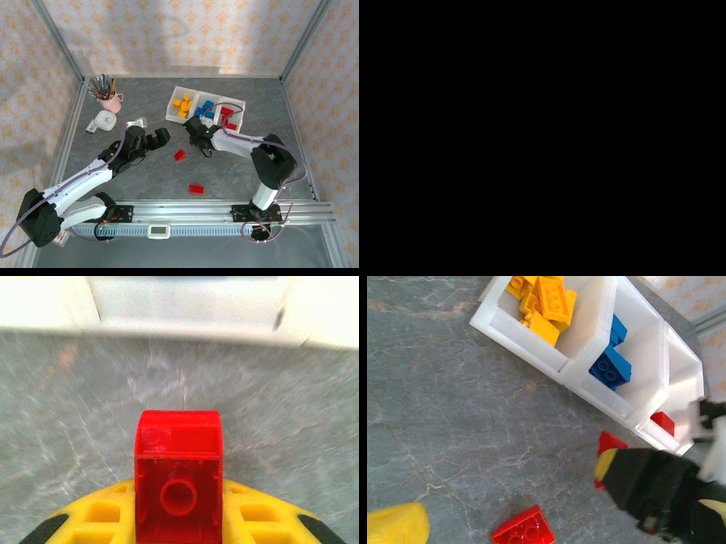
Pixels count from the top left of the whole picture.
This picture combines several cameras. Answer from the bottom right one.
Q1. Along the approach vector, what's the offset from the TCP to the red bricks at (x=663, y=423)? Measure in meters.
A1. Approximately 0.307 m

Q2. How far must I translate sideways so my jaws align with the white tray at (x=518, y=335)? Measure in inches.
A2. 1.6 in to the left

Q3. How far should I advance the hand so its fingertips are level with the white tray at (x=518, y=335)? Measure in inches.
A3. Approximately 8.2 in

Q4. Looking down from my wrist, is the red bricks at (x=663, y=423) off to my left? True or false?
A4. False

